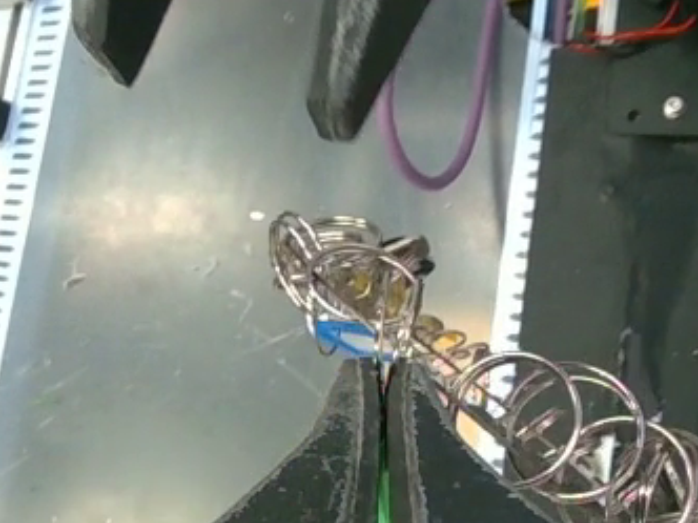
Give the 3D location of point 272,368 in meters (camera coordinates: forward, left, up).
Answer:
(0.528, 0.043, -0.062)

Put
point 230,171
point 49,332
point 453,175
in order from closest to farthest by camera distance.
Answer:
point 453,175 → point 230,171 → point 49,332

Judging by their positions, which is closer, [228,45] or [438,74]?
[438,74]

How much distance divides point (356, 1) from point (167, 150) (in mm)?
509

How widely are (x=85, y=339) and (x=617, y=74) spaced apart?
36.5 centimetres

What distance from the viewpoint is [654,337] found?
0.438 metres

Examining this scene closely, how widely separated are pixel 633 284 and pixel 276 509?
39.0cm

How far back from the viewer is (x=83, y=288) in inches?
23.64

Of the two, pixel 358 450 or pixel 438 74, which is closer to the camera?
pixel 358 450

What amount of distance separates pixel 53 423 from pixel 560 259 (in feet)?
1.118

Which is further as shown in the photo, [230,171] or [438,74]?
[230,171]

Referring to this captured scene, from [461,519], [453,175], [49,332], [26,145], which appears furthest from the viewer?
[26,145]

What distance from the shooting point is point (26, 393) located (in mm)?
604

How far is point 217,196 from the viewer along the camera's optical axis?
1.864ft

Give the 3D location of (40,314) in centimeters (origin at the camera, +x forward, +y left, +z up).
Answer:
(61.3, 20.3, -3.5)

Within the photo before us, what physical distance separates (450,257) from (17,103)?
1.154 feet

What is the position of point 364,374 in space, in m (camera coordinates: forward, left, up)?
(0.135, -0.003, -0.017)

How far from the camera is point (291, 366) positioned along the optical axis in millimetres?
523

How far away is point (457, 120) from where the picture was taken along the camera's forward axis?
508mm

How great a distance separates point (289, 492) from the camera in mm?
91

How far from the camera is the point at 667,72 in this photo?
454mm

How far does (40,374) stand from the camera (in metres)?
0.603

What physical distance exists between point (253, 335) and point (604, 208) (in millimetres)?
215
